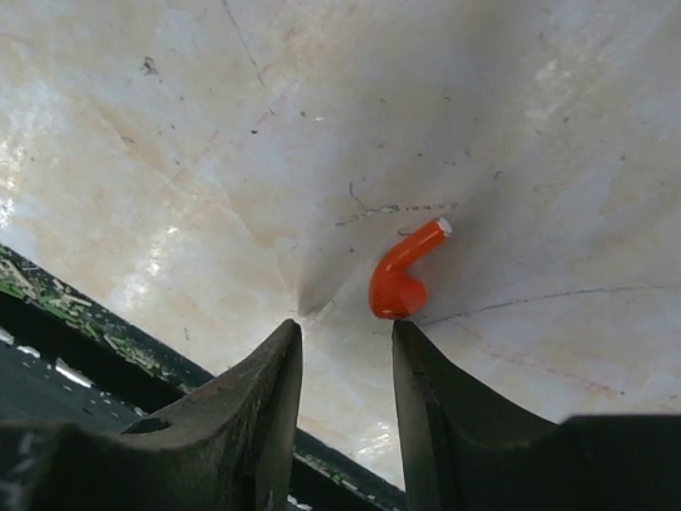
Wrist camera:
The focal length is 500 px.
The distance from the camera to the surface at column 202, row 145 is 12.7 cm.
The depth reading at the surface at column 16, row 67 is 12.5 cm.
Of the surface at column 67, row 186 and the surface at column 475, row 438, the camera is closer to the surface at column 475, row 438.
